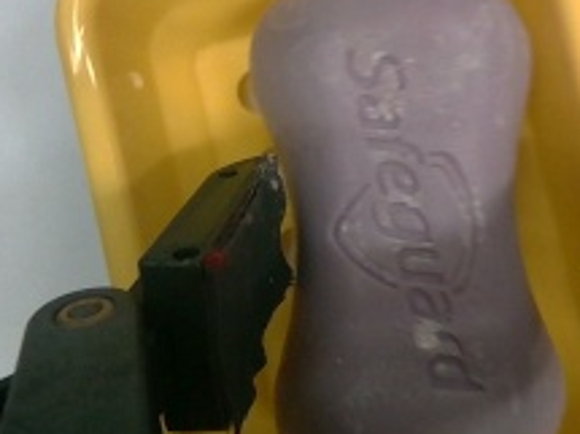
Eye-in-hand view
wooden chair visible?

no

